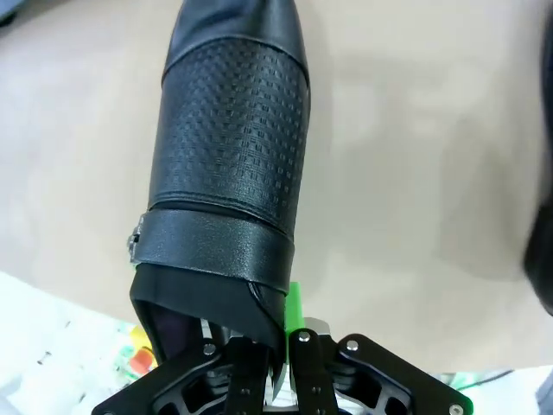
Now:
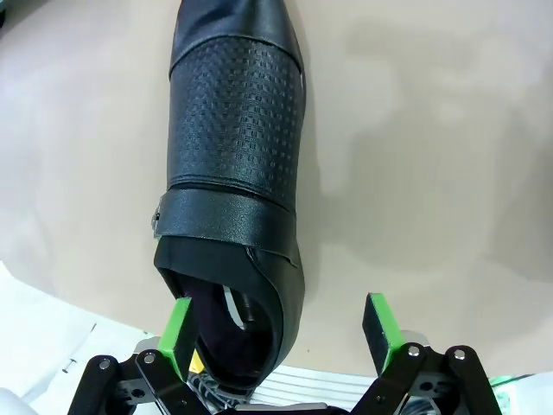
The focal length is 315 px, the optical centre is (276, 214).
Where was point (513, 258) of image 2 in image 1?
[458, 256]
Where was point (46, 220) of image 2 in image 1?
[36, 210]
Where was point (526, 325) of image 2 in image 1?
[475, 320]
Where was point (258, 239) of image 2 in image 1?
moved
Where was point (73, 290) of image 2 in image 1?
[55, 280]
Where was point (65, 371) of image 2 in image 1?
[40, 363]
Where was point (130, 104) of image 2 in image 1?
[129, 106]
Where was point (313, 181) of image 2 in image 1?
hidden
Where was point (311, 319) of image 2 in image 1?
hidden
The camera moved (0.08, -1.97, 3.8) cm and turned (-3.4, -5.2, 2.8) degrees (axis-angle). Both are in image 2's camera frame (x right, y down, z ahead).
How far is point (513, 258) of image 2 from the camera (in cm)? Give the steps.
In image 1: (458, 256)
Lens distortion: too large to triangulate
Estimated depth ≈ 18.7 cm
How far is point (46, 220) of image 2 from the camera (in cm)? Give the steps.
In image 1: (36, 210)
Lens distortion: too large to triangulate
Estimated depth ≈ 32.3 cm
